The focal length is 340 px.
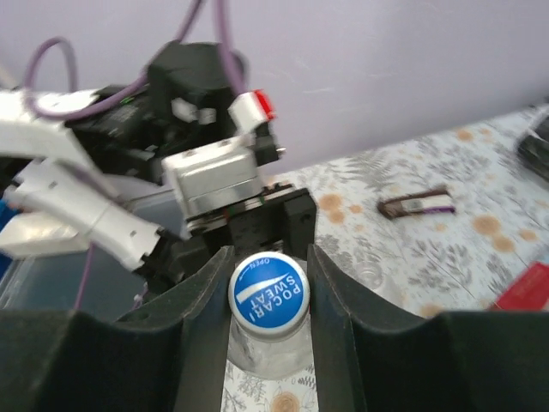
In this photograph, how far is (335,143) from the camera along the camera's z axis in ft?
2.494

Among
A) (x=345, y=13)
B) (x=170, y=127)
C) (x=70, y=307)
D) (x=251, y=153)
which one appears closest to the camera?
(x=251, y=153)

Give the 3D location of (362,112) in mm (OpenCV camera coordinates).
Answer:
(184, -205, 707)

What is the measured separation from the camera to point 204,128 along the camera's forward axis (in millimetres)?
241

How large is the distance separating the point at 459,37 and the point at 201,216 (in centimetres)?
63.0

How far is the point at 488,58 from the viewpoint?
639 millimetres

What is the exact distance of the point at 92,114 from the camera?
11.41 inches

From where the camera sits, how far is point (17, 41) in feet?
1.888

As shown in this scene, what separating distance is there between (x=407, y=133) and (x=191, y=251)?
673mm

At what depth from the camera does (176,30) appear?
1.873 feet

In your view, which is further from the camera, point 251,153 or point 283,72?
point 283,72

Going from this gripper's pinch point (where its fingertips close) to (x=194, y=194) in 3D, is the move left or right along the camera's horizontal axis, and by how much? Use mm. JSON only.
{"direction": "left", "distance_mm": 39}

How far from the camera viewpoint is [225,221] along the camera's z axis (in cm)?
22.3

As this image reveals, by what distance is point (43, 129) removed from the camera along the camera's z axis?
304mm

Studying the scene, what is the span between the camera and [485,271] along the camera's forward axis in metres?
0.482

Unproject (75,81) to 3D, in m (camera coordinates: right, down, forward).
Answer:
(-0.370, -0.238, 0.618)

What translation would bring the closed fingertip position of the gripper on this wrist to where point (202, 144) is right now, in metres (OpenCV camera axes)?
(-0.053, -0.068, 0.104)

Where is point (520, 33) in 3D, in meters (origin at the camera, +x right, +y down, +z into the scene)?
(0.448, -0.321, 0.609)

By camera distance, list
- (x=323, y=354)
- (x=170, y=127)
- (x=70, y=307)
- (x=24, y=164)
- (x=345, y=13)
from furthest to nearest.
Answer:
1. (x=70, y=307)
2. (x=345, y=13)
3. (x=24, y=164)
4. (x=170, y=127)
5. (x=323, y=354)

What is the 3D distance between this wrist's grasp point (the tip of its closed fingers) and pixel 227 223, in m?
0.078

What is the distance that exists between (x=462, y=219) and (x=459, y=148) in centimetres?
17.4

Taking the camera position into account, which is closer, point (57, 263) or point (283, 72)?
point (283, 72)

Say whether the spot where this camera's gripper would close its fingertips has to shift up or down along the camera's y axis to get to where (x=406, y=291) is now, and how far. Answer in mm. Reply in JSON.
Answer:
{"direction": "down", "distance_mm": 102}

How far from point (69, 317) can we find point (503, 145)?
0.751 m

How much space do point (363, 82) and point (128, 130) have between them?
0.518 metres

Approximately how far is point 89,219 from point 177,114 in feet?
0.984

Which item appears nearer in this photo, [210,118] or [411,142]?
[210,118]
